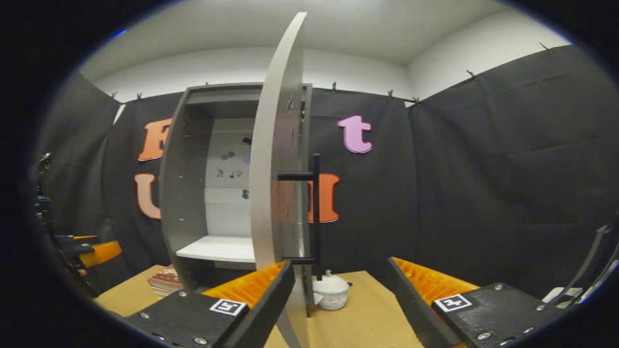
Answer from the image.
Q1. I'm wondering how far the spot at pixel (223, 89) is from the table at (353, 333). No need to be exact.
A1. I'd say 0.93 metres.

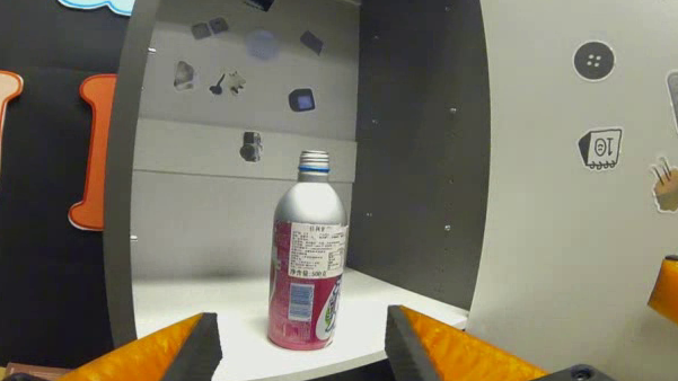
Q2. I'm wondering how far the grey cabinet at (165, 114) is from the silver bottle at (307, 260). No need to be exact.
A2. I'd say 0.31 metres.

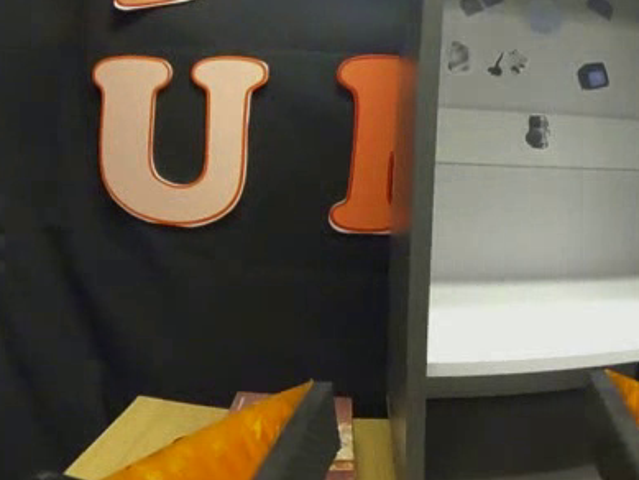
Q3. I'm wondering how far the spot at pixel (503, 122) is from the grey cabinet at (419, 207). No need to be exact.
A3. I'd say 0.33 metres.

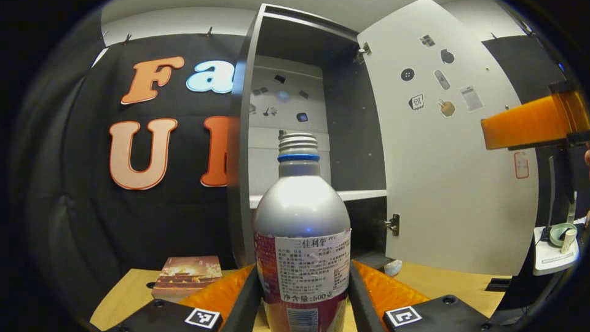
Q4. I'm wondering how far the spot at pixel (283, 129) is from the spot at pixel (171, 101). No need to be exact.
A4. I'd say 0.52 metres.

